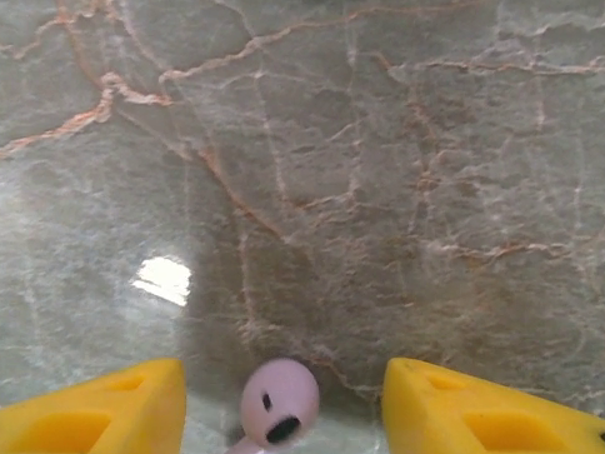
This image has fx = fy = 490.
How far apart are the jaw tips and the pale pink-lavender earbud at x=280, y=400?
0.4 centimeters.
